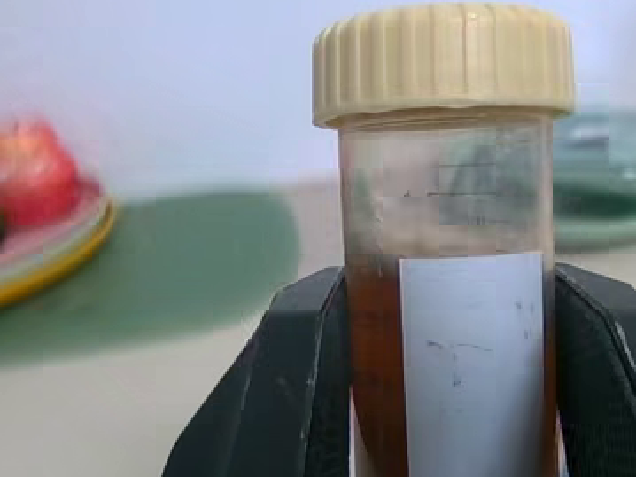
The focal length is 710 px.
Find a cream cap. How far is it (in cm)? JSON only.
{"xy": [431, 55], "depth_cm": 7.9}
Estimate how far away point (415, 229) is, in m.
0.085
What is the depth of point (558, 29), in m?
0.086
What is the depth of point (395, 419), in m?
0.087
